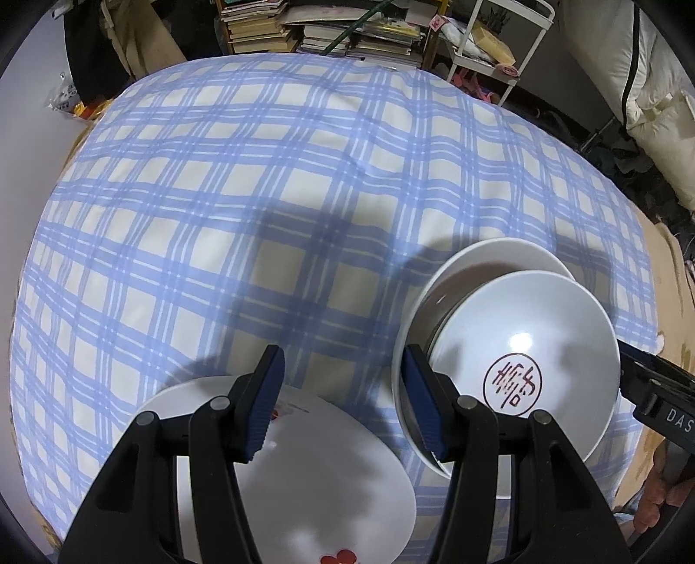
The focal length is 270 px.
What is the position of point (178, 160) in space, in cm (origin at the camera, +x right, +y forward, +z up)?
(-14.5, 18.3, 10.6)

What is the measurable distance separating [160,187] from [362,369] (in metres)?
0.211

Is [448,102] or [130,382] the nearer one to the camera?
[130,382]

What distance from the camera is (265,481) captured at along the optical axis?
0.433 ft

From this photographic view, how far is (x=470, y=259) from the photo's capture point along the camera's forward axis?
129mm

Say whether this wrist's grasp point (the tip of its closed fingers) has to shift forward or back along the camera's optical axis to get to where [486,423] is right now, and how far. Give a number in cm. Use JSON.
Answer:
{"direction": "back", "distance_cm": 6.8}

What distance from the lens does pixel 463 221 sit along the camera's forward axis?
182 millimetres

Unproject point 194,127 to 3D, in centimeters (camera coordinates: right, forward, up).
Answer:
(-14.3, 19.6, 14.9)

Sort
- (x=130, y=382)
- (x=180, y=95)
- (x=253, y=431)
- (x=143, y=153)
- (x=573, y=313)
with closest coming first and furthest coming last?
(x=253, y=431)
(x=573, y=313)
(x=130, y=382)
(x=143, y=153)
(x=180, y=95)

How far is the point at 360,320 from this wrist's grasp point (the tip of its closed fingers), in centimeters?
3.4

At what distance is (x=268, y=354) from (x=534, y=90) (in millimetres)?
1421

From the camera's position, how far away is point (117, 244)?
0.157 meters

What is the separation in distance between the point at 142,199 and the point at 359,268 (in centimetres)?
18.9

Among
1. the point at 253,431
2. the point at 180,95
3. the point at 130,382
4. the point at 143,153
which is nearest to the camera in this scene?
the point at 253,431

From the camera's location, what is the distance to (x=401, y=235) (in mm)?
176

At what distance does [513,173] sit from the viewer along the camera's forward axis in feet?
0.645

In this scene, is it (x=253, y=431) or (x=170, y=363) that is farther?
(x=170, y=363)

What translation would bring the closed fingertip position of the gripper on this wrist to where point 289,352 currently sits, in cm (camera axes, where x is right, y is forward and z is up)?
(-3.3, 2.3, -0.7)

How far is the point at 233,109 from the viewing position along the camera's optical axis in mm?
201

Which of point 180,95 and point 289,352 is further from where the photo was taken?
point 180,95

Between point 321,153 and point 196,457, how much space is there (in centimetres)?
19.8

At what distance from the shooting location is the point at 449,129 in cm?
20.5

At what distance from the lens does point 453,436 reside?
0.210 ft

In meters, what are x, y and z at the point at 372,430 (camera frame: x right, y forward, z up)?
(0.017, 0.146, -0.091)

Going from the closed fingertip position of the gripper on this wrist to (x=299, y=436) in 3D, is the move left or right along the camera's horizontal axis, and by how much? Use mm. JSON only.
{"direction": "left", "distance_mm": 25}

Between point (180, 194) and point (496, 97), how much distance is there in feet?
4.032

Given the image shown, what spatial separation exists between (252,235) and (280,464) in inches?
5.79
